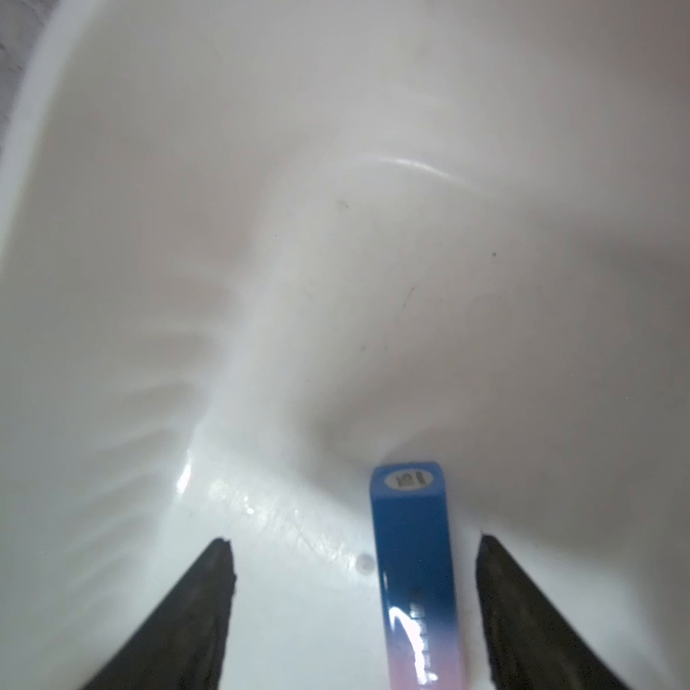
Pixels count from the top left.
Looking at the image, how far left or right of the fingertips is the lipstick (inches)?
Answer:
Right 0.6 in
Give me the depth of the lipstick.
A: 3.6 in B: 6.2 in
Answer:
A: 3.6 in
